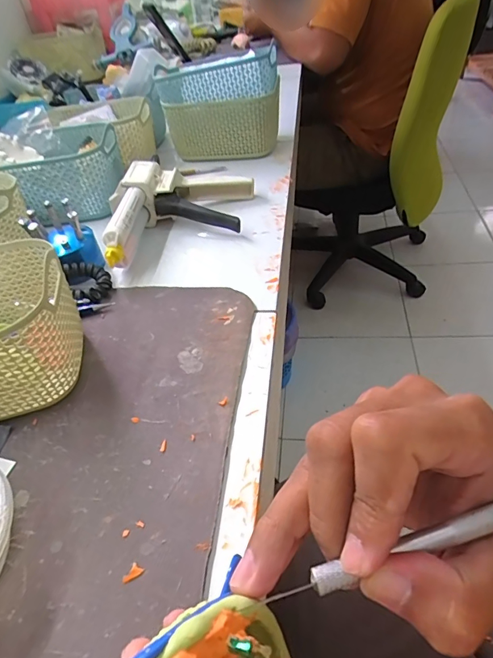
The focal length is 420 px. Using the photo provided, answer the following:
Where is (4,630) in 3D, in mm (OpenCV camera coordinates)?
(-120, 150, 208)

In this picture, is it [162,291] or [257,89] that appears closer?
[162,291]

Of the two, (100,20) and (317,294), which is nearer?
(100,20)

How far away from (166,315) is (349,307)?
3.924ft

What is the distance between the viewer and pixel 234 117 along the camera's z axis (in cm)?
56.5

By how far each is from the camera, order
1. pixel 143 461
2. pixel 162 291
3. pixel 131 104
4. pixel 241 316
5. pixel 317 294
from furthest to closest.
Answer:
pixel 317 294
pixel 131 104
pixel 162 291
pixel 241 316
pixel 143 461

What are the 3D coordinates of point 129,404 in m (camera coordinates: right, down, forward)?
(-0.085, 0.055, 0.303)

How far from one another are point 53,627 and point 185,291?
26.5 centimetres

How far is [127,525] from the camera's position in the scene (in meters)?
0.238

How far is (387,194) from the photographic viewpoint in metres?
1.145

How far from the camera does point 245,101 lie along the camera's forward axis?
1.792 ft

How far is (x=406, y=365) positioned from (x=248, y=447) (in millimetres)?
1175

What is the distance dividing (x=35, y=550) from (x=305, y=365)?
1109mm

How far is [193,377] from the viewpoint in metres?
0.315

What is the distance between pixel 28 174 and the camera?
1.555ft

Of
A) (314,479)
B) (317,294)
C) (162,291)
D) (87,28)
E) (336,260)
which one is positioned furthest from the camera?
(336,260)

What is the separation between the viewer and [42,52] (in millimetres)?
859

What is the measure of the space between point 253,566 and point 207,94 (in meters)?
0.571

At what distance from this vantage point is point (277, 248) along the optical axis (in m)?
0.437

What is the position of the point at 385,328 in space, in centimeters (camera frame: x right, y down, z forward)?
(45.5, -0.1, 137.2)

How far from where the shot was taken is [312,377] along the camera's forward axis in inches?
50.00

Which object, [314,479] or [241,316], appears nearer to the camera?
[314,479]

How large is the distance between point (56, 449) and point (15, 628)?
0.101 m
